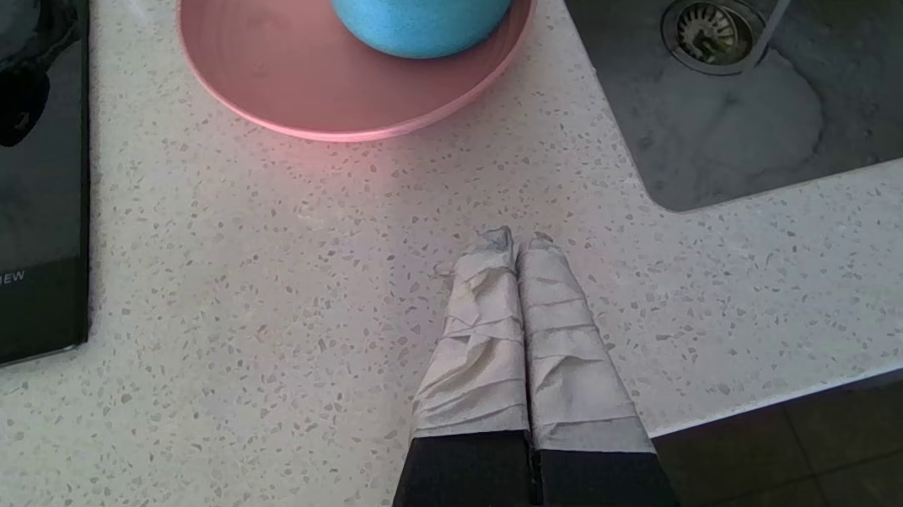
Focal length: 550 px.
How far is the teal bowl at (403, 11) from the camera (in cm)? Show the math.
Physical span ≈ 9.2 cm
Edges: (335, 11), (507, 11)
Apparent span = 507 − 335 = 172 px
Distance from the camera = focal length × physical span ÷ apparent span = 550 × 9.2 ÷ 172 = 29.4 cm
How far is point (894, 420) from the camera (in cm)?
107.3
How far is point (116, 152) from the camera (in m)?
0.306
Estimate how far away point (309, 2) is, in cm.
33.2
